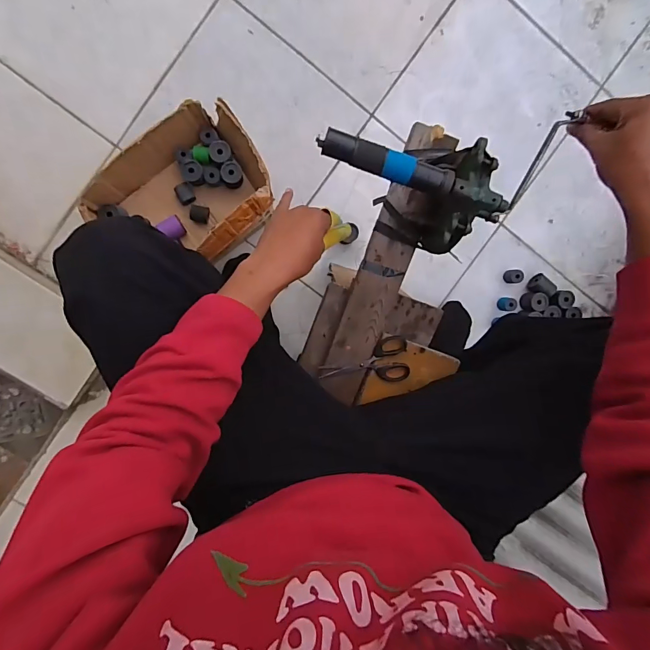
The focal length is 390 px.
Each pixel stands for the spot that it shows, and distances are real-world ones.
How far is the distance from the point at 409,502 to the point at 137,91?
94.7 centimetres

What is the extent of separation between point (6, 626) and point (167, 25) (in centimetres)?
103.0

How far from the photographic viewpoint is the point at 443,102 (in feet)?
3.00

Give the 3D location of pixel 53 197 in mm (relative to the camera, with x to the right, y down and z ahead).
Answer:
(-584, -274, 840)

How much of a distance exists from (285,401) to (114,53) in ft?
2.74

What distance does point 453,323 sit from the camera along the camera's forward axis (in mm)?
939

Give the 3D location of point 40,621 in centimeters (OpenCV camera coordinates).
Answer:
(-14.3, 14.9, 19.6)

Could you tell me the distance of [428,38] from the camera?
893 mm

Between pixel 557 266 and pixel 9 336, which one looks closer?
pixel 9 336

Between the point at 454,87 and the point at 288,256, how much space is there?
73.8 centimetres

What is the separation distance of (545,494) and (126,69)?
3.613 ft

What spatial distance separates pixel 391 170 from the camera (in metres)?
0.45

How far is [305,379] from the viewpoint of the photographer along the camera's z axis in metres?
0.55

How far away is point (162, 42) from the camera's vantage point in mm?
835

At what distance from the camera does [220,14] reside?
2.744 feet

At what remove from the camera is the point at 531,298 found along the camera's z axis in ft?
3.11

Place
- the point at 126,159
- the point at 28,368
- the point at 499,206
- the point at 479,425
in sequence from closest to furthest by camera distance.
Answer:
the point at 499,206 < the point at 479,425 < the point at 126,159 < the point at 28,368

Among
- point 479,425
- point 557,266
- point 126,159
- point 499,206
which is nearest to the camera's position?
point 499,206

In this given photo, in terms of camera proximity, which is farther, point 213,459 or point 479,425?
point 479,425

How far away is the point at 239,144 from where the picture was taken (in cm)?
80.2

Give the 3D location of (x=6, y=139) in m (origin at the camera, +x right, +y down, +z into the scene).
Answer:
(-0.675, -0.394, 0.829)

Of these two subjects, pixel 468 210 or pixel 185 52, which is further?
pixel 185 52

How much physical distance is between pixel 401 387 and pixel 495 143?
0.69 m
